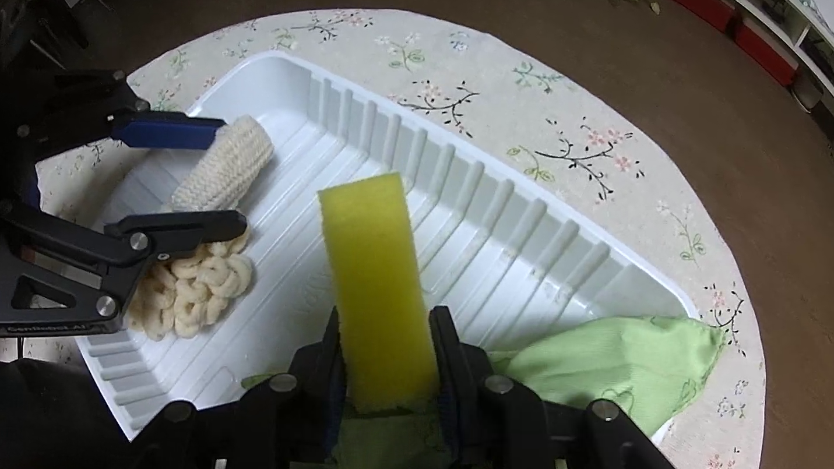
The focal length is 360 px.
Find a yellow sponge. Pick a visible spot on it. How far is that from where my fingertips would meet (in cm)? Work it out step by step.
Where the fingertips would meet: pixel (393, 325), depth ~ 12.9 cm
Yellow sponge: pixel (375, 284), depth ~ 9.4 cm
Ahead = object depth - fingertip depth = 9.4 - 12.9 = -3.5 cm
Right of the fingertips ~ -0.5 cm
Down from the fingertips ~ -2.1 cm
Distance = sqrt(ahead**2 + right**2 + down**2) = sqrt((-3.5)**2 + (-0.5)**2 + (-2.1)**2) = 4.1 cm
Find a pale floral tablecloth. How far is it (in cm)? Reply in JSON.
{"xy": [565, 115], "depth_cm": 17.8}
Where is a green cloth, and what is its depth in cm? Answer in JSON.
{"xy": [611, 365], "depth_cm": 9.1}
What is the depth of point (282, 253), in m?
0.166
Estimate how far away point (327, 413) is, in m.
0.071
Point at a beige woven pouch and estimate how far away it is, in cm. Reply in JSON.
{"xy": [227, 167], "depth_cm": 14.8}
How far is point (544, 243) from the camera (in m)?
0.139
